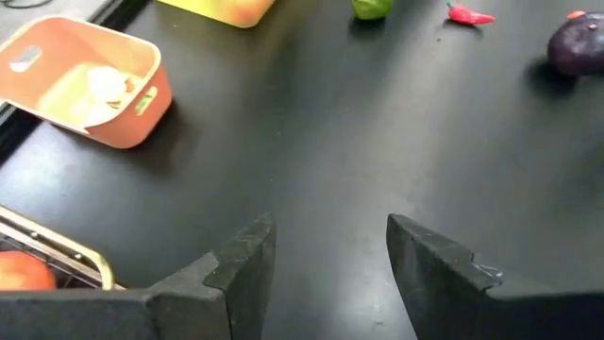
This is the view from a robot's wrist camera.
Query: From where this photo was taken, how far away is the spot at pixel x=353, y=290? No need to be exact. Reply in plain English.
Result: I'd say 0.26 m.
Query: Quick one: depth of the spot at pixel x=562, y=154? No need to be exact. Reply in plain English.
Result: About 0.31 m from the camera.
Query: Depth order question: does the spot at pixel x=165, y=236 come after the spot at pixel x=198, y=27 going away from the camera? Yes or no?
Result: No.
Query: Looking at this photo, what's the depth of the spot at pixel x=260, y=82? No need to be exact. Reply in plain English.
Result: Roughly 0.35 m from the viewpoint.
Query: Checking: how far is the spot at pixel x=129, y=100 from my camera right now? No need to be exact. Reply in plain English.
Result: Roughly 0.27 m from the viewpoint.
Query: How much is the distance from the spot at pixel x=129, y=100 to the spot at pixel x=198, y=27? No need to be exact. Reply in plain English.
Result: Roughly 0.18 m.
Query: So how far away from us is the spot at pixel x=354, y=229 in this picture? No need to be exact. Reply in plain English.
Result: It's roughly 0.28 m from the lens.
